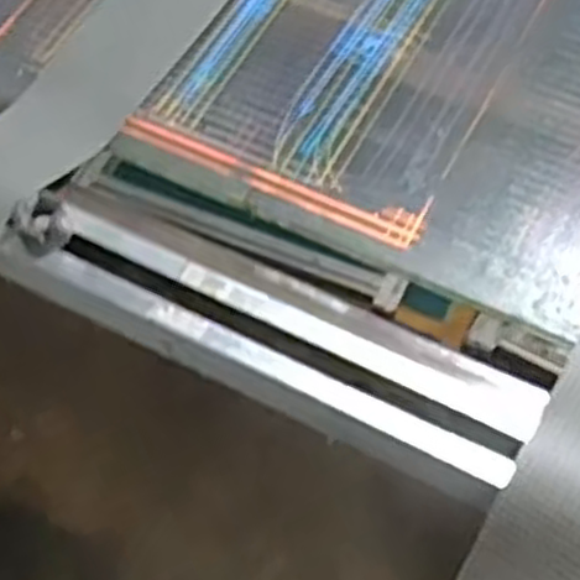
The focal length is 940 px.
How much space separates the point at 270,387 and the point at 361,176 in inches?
7.06

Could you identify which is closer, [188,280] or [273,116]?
[188,280]

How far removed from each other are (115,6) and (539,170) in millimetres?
364

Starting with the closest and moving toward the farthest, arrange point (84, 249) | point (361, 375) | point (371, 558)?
point (361, 375), point (84, 249), point (371, 558)

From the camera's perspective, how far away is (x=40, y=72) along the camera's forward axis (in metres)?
0.73

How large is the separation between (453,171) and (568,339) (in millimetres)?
150

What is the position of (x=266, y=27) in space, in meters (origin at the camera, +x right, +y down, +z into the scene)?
(-0.019, -0.209, 0.749)

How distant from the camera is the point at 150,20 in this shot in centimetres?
75.6

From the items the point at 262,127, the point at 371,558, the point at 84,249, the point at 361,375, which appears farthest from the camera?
the point at 371,558

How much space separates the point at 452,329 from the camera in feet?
2.02

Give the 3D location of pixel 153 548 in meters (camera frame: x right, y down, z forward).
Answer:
(-0.179, 0.341, 1.253)

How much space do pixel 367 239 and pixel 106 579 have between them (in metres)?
0.78

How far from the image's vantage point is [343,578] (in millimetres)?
1247

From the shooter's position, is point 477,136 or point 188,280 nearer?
point 188,280

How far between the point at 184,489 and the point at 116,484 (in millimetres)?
92

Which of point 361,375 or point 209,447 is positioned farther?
point 209,447

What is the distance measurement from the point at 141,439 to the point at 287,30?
70.9cm

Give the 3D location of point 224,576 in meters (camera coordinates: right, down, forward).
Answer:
(-0.086, 0.376, 1.241)

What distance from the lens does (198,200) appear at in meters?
0.68

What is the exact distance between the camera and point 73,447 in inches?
51.46

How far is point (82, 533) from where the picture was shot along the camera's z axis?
4.124 ft

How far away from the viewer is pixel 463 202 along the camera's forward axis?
0.66 m

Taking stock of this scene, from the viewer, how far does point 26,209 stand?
62.4 centimetres
